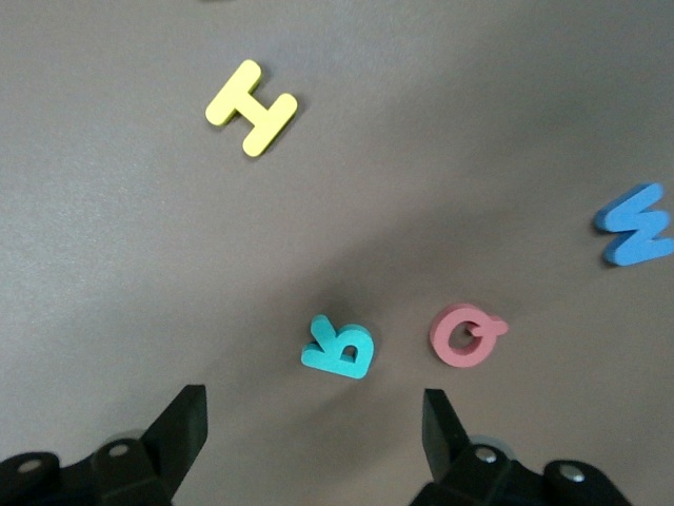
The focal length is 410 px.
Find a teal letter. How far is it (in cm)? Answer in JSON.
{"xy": [340, 348], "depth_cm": 20.3}
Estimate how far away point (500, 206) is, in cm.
20.1
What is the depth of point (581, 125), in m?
0.20
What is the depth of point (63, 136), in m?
0.18
